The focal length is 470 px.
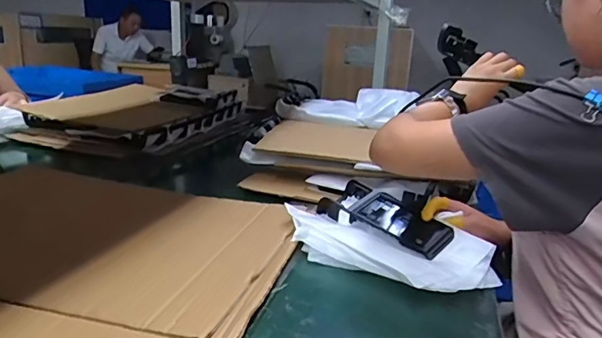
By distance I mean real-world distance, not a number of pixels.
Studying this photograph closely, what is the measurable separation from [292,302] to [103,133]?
83.2cm

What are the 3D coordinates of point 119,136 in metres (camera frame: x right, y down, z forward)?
(-0.449, -0.081, 1.166)

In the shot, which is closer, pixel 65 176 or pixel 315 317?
pixel 315 317

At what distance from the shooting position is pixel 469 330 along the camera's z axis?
21.30 inches

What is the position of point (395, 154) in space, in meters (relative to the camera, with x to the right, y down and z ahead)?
(0.129, -0.020, 0.649)

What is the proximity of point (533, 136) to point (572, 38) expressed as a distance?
0.793 feet

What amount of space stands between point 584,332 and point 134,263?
651 mm

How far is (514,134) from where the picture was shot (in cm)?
53.2

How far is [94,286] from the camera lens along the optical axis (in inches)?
29.29

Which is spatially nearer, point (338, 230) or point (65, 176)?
point (338, 230)

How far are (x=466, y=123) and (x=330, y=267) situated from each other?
10.03 inches

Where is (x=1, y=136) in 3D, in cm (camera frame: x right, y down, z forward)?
(-78.5, -8.5, 123.9)

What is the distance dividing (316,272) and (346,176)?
1.053ft

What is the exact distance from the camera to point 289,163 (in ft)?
3.136

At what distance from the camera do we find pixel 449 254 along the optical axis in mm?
680

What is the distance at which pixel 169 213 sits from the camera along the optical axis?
0.804 meters

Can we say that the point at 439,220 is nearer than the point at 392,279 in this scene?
No

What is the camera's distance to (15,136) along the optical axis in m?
1.241

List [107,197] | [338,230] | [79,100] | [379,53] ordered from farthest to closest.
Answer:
[379,53] > [79,100] > [107,197] > [338,230]

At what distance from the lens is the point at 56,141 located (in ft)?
3.970

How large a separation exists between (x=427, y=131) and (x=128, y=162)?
0.784 meters

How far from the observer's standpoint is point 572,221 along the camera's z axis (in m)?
0.545

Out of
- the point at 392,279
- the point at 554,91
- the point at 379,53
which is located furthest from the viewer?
the point at 379,53
